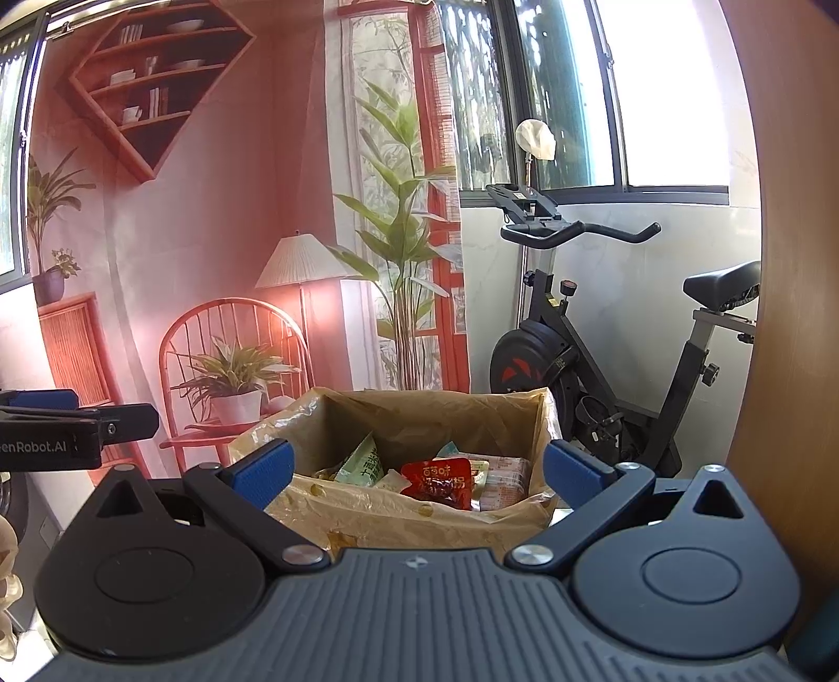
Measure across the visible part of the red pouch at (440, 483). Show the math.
Actual size ≈ 5.6 cm
Edge pixels: (411, 483), (472, 483)
Size in pixels = 472 − 411 = 61 px
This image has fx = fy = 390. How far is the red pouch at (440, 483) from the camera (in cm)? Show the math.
Distance from the camera = focal length × actual size / size in pixels = 390 × 5.6 / 61 = 35.8 cm
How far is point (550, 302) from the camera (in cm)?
120.7
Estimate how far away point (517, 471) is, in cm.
37.0
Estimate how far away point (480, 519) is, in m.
0.25
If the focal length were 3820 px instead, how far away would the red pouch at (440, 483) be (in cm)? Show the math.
Distance from the camera = focal length × actual size / size in pixels = 3820 × 5.6 / 61 = 350.7 cm
